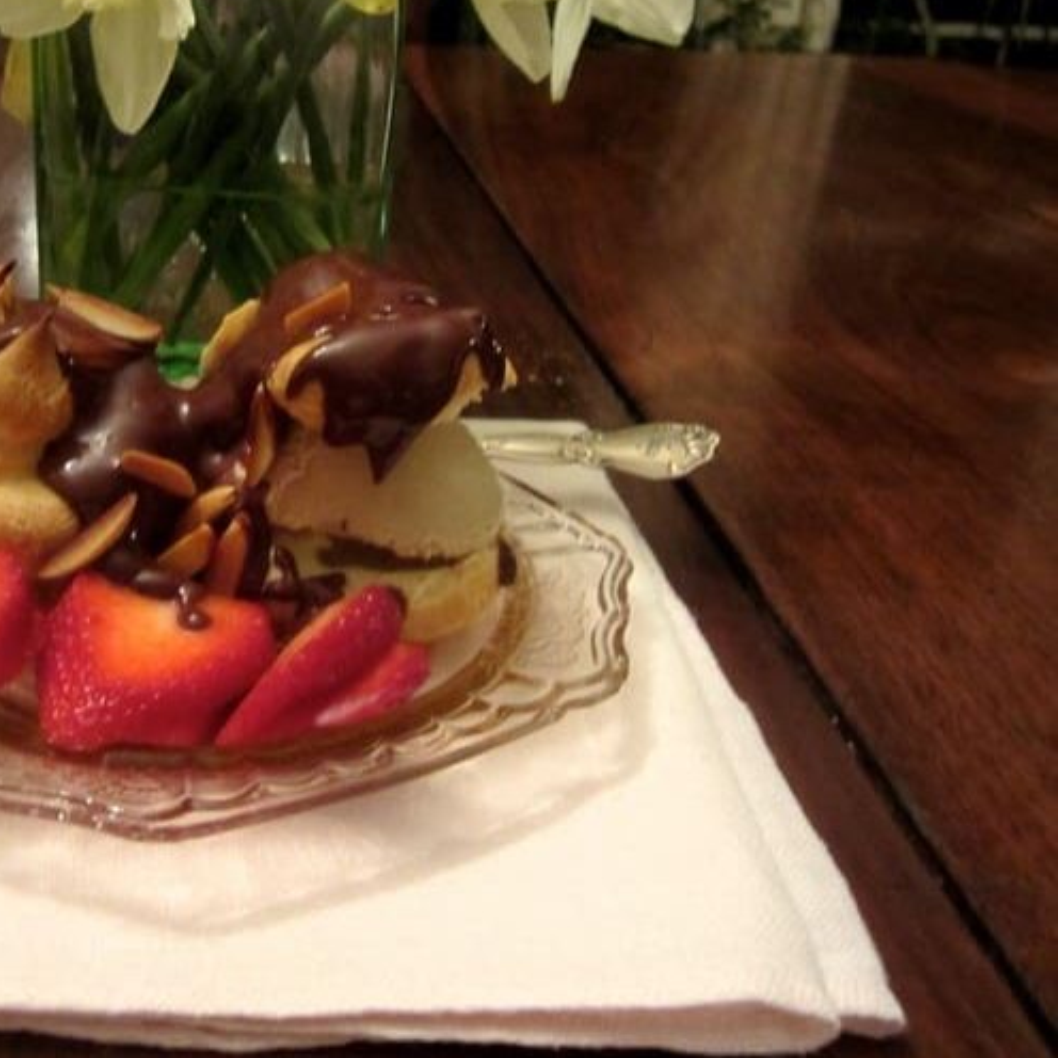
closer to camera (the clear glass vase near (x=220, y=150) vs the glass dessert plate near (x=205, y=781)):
the glass dessert plate
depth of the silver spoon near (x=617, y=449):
22 inches
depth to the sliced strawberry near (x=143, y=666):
16 inches
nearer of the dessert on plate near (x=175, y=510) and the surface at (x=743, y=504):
the dessert on plate near (x=175, y=510)
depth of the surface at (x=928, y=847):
16 inches
